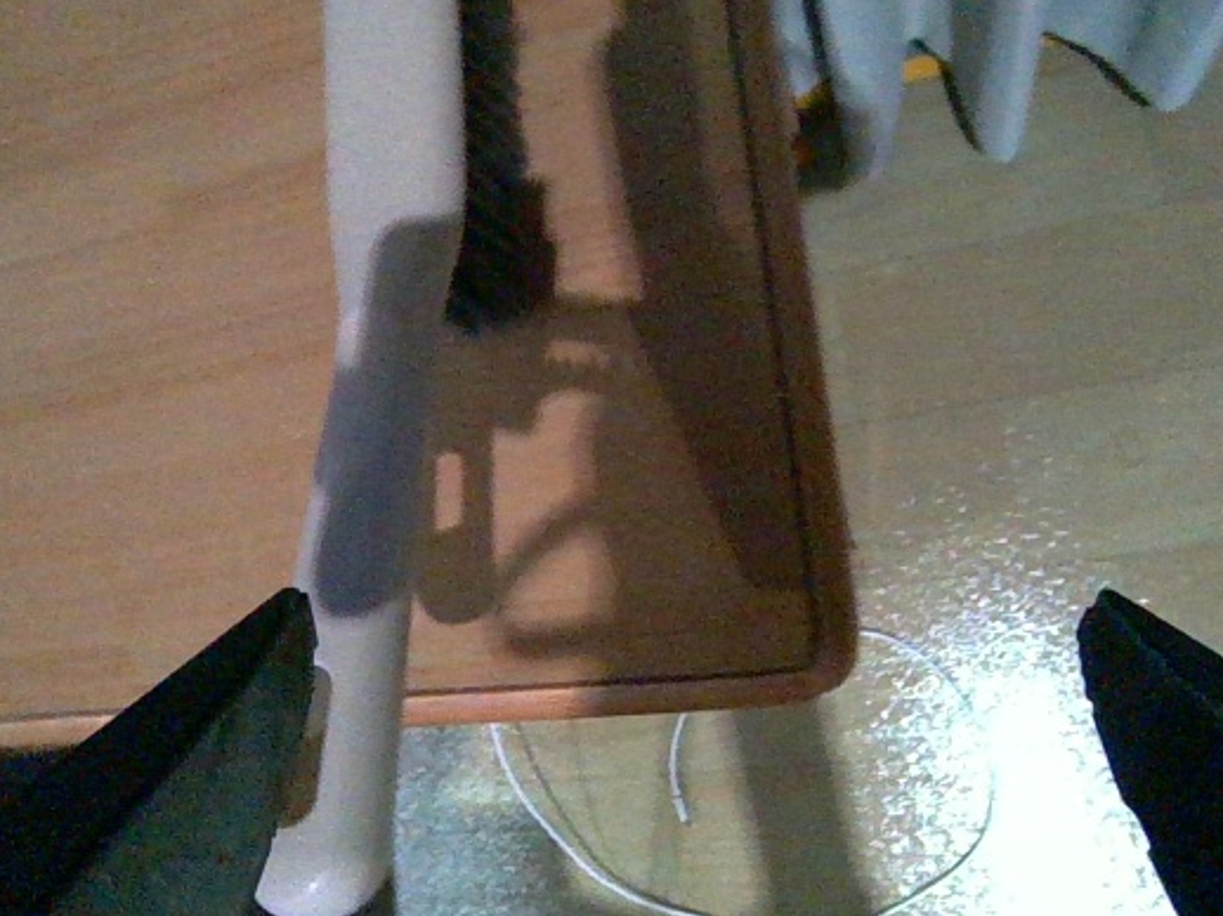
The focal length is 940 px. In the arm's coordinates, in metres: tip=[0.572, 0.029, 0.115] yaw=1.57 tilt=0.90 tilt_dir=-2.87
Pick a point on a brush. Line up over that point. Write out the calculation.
Brush: pixel (388, 308)
Spot straight below the gripper: (836, 692)
Gap right in the image ≈ -0.087 m
Gap up in the image ≈ 0.080 m
Image right, in the arm's axes = (cos(yaw), sin(yaw)) = (cos(1.57), sin(1.57)) = (0.001, 1.000)
Image up, in the arm's axes = (-sin(yaw), cos(yaw)) = (-1.000, 0.001)
Move = gap right * image right + gap up * image up = -0.087 * (0.001, 1.000) + 0.080 * (-1.000, 0.001) = (-0.080, -0.087) m
New position = tip + move = (0.572, 0.029) + (-0.080, -0.087) = (0.492, -0.058) m
Length of the move = sqrt((-0.080)^2 + (-0.087)^2) = 0.118 m
Already lined up (within 0.02 m)? 0.118 >= 0.02, so no
